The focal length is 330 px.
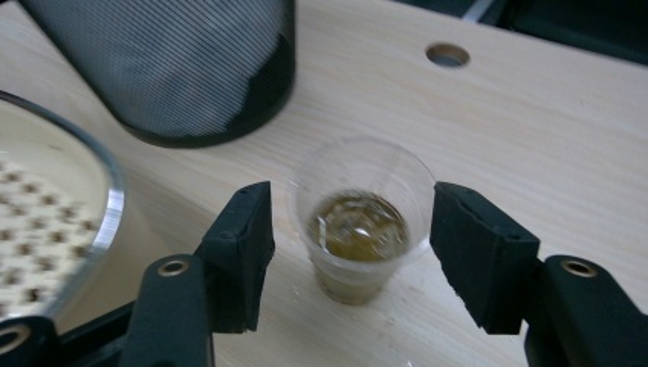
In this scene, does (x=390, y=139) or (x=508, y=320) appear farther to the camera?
(x=390, y=139)

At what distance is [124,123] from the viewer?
28.5 cm

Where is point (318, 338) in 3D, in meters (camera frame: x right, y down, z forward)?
(-0.003, 0.095, 0.202)

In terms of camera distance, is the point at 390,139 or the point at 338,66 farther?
the point at 338,66

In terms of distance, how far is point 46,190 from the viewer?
0.454 feet

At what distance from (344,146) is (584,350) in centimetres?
13.3

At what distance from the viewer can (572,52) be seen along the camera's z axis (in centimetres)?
37.3

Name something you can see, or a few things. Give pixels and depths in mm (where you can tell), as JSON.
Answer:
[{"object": "perforated insert", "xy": [46, 207], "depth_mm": 134}, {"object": "mesh waste bin", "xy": [176, 69]}, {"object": "small clear plastic cup", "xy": [364, 219]}]

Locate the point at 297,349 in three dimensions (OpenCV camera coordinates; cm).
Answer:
(-1.6, 10.0, 19.9)

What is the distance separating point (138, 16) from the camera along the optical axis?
7.99 inches

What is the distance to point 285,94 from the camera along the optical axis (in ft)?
1.019

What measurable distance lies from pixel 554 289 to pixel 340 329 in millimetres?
164

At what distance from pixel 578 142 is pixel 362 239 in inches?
9.68

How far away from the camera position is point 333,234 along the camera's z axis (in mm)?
178

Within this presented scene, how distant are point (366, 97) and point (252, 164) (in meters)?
0.132

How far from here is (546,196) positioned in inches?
10.31

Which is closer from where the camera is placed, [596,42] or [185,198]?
[185,198]

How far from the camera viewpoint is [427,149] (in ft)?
0.952
